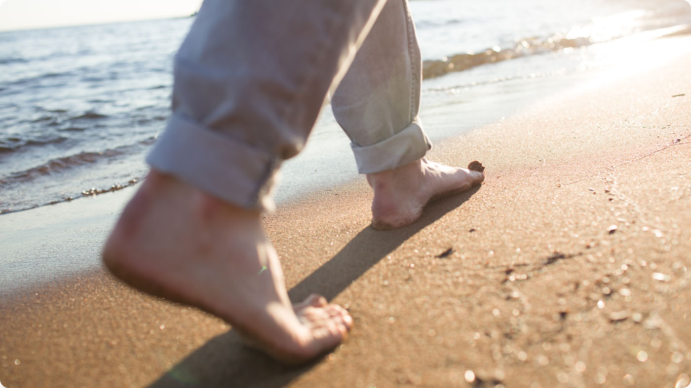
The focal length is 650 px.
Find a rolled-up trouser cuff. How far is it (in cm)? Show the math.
Pixel: (215, 163)
Endpoints: (159, 139), (272, 188)
Size in the image = sqrt((272 - 159)^2 + (188 - 139)^2) = 123 px
Physical size ≈ 13.5 cm
Distance from the camera = focal length * physical size / size in the image = 650 * 13.5 / 123 = 71.3 cm
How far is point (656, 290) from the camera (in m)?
0.78
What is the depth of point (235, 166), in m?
0.71
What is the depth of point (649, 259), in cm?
84.5
